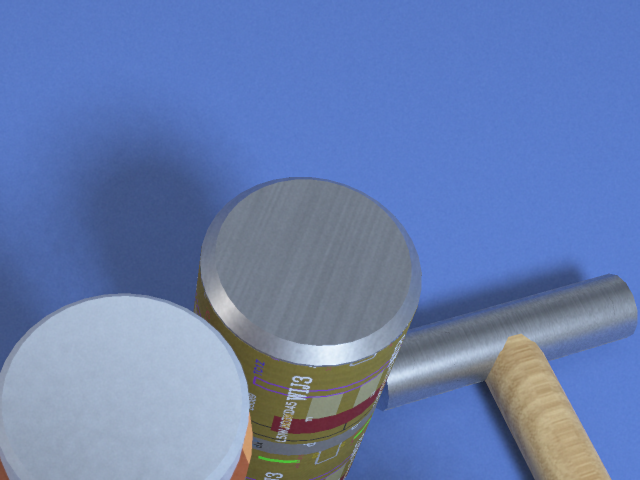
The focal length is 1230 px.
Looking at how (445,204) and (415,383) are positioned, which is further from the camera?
(445,204)

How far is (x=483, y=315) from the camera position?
1.554 feet

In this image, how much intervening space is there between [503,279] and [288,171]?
10.3cm

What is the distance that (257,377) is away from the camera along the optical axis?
0.356 m

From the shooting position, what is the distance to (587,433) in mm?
480

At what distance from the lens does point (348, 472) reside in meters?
0.455

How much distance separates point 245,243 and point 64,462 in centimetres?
10.0

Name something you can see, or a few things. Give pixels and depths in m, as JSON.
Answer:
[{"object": "can", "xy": [309, 316], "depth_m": 0.347}]

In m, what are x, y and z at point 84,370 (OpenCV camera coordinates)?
(-0.056, 0.031, 0.294)

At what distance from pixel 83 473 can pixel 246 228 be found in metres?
0.105

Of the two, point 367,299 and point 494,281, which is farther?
point 494,281

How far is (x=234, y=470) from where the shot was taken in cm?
30.3

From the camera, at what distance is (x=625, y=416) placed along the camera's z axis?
1.597 feet

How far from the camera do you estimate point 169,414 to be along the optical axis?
0.290 m

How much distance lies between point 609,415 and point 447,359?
0.076m

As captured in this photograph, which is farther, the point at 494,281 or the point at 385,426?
the point at 494,281

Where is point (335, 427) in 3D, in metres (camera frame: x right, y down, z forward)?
(0.005, 0.058, 0.383)

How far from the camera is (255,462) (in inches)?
15.75
